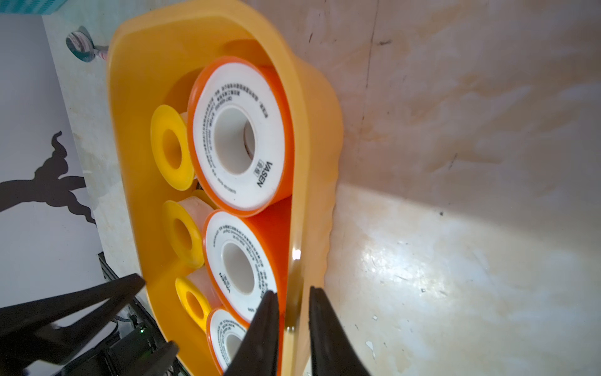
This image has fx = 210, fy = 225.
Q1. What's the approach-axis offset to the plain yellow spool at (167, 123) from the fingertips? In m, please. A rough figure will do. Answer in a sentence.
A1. The forward offset of the plain yellow spool at (167, 123) from the gripper's fingertips along the approach axis is 0.09 m.

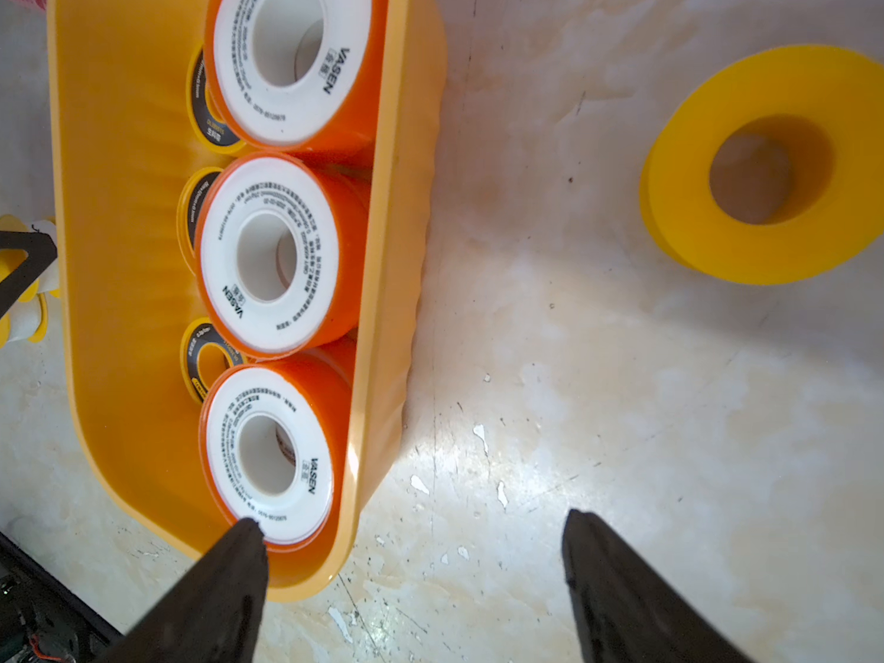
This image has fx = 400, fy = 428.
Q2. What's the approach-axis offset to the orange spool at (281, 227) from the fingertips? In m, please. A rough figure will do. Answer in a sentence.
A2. The forward offset of the orange spool at (281, 227) from the gripper's fingertips along the approach axis is 0.09 m.

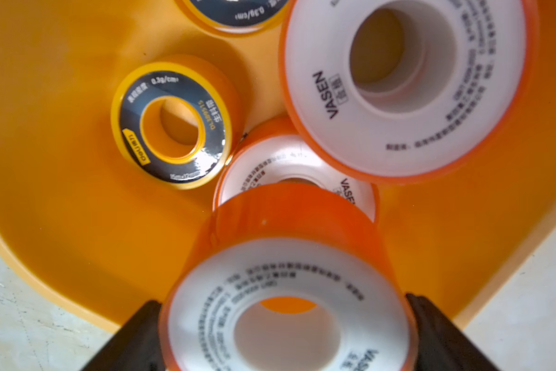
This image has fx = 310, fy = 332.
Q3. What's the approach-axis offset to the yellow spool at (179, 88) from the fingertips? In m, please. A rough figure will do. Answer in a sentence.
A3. The forward offset of the yellow spool at (179, 88) from the gripper's fingertips along the approach axis is 0.06 m.

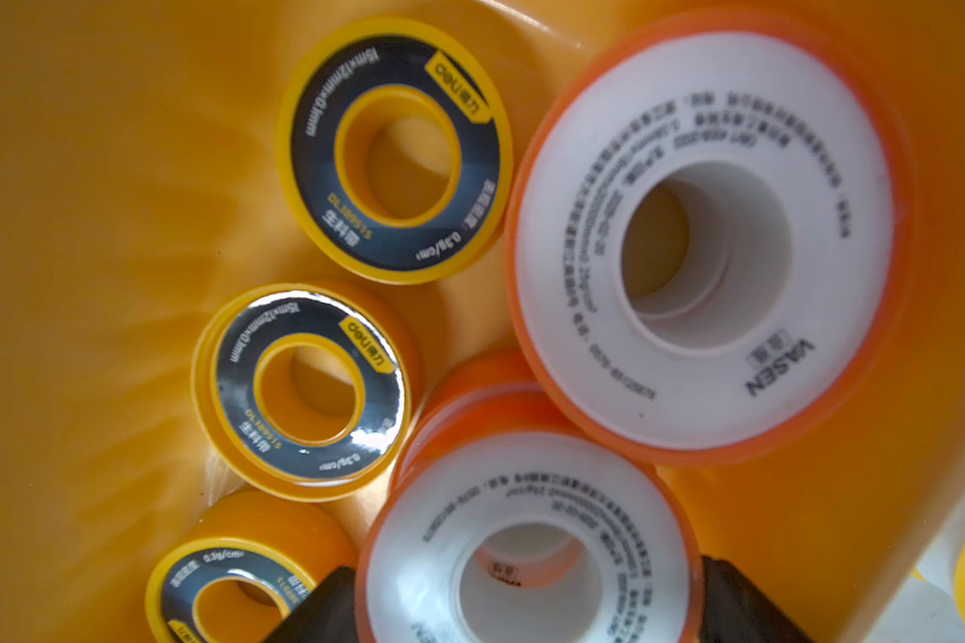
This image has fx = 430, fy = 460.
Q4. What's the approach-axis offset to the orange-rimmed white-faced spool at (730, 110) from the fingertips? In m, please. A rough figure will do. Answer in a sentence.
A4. The forward offset of the orange-rimmed white-faced spool at (730, 110) from the gripper's fingertips along the approach axis is 0.02 m.

